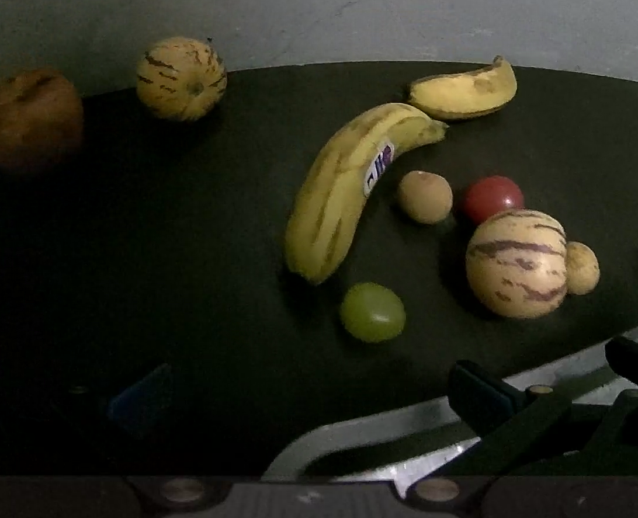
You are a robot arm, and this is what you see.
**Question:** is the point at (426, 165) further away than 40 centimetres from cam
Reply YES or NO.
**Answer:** NO

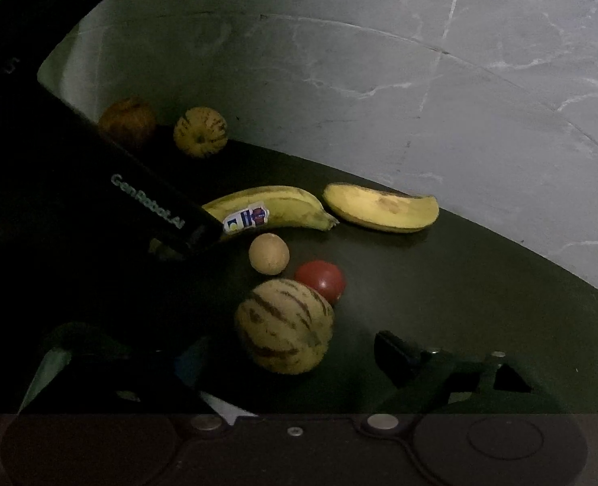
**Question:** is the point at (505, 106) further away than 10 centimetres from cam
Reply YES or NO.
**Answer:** YES

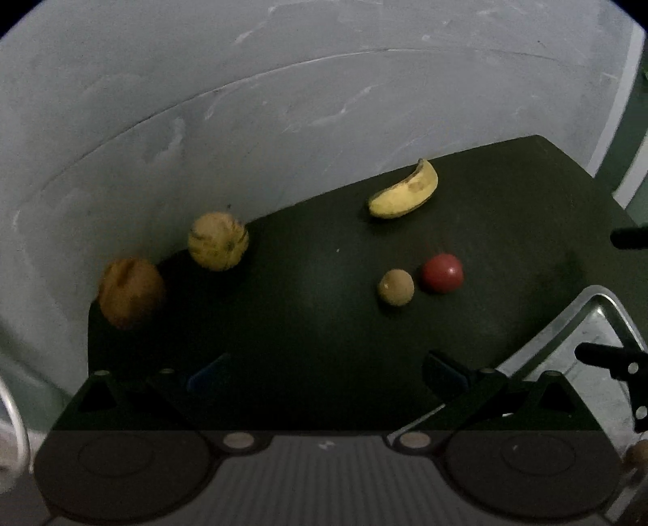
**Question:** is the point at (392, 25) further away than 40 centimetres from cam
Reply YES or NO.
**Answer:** NO

